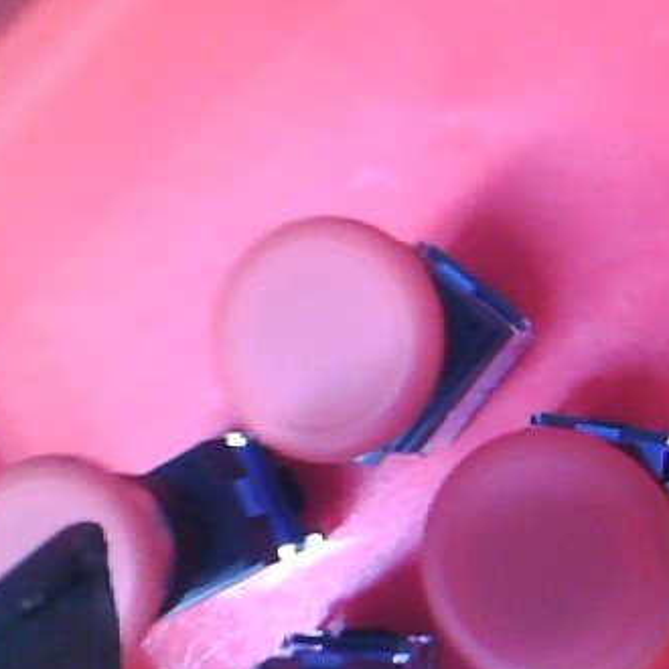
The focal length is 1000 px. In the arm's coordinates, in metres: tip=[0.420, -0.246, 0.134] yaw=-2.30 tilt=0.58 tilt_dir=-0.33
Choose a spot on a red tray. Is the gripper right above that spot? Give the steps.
Red tray: pixel (631, 35)
Going straight down, the gripper lands at: (508, 563)
Offset right in the image ≈ 0.020 m
Offset up in the image ≈ 0.111 m
Image right, in the arm's axes = (cos(yaw), sin(yaw)) = (cos(-2.30), sin(-2.30)) = (-0.666, -0.746)
Image up, in the arm's axes = (-sin(yaw), cos(yaw)) = (0.746, -0.666)
Move = offset right × image right + offset up × image up = 0.020 × (-0.666, -0.746) + 0.111 × (0.746, -0.666) = (0.069, -0.089) m
Goal = tip + move = (0.420, -0.246) + (0.069, -0.089) = (0.489, -0.335) m
Length of the move = √(0.069² + (-0.089)²) = 0.113 m
Lined up (within 0.02 m)? 0.113 ≥ 0.02, so no
